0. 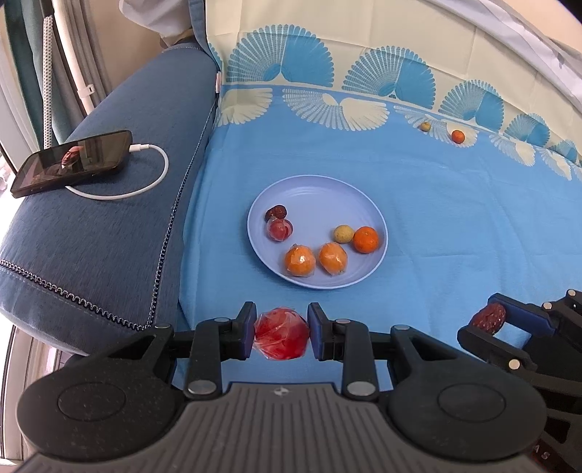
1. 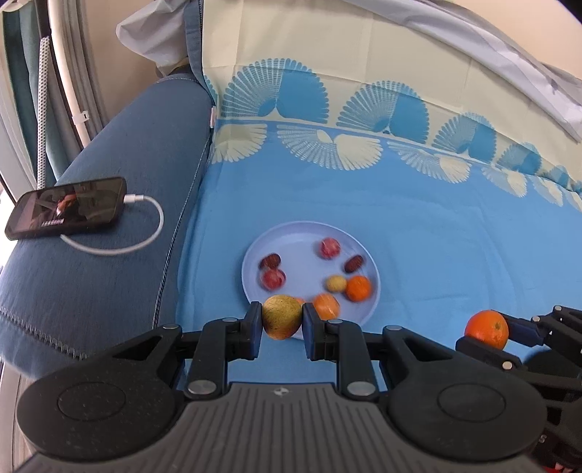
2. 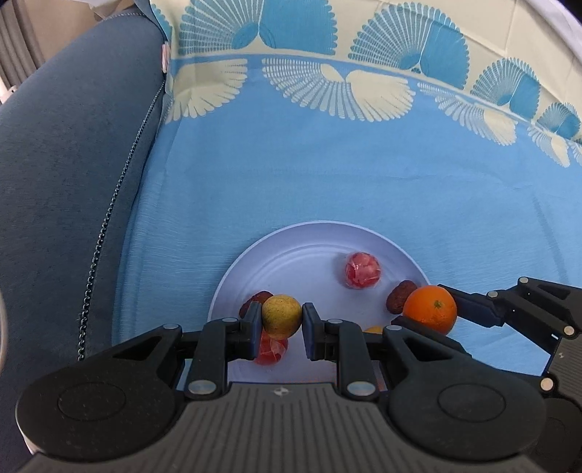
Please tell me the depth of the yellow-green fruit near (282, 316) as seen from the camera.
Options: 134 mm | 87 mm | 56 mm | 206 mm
134 mm
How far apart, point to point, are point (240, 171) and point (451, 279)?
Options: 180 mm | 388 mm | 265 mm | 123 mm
265 mm
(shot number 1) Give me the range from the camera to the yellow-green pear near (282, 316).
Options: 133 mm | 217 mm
133 mm
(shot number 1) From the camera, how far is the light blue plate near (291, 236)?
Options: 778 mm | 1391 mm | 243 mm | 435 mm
435 mm
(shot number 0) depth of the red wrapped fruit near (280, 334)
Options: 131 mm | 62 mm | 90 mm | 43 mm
131 mm
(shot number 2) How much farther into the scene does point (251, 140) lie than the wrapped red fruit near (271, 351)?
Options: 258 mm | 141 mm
141 mm
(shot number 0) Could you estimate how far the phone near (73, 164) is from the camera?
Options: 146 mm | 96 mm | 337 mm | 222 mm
222 mm
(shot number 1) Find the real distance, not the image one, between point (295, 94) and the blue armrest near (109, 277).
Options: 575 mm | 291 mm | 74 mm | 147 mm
575 mm
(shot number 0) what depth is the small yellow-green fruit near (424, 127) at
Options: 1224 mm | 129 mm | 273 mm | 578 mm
578 mm
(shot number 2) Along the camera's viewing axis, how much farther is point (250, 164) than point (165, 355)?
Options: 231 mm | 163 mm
231 mm
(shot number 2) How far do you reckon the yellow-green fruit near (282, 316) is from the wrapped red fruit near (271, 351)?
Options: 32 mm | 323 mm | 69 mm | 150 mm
69 mm
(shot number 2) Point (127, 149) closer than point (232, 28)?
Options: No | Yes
Yes
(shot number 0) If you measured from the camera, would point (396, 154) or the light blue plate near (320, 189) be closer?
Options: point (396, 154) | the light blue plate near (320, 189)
the light blue plate near (320, 189)
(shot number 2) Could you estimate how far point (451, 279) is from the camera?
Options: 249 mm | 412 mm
249 mm
